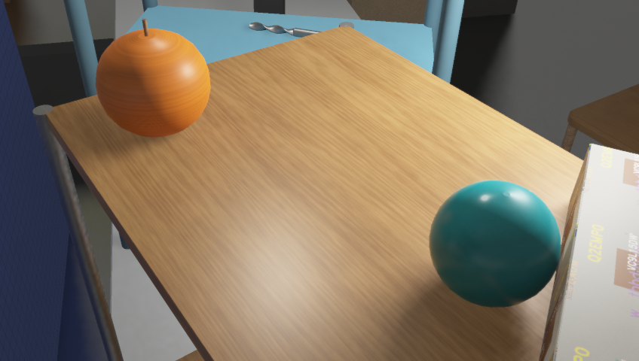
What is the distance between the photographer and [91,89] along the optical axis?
0.632 m

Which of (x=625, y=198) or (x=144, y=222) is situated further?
(x=144, y=222)

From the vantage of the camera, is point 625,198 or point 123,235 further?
point 123,235

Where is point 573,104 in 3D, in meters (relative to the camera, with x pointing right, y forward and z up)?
(1.085, 2.639, 0.324)

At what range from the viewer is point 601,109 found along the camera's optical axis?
1.716 m

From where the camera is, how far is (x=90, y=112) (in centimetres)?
40.8

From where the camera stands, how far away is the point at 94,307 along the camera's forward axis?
52.2 cm

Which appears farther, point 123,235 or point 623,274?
point 123,235

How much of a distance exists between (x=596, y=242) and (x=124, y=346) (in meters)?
0.533

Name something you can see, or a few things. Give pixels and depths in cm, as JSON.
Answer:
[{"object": "ball", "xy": [495, 244], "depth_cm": 24.9}]

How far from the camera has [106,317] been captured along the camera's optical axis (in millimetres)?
532

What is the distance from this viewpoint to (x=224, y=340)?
266 millimetres

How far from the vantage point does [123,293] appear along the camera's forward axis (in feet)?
2.344

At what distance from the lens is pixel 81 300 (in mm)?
1721

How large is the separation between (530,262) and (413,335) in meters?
0.060

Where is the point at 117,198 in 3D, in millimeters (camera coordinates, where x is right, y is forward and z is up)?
(-111, 339, -10)

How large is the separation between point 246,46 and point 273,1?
0.476 meters

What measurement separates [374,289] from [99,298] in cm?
31.1
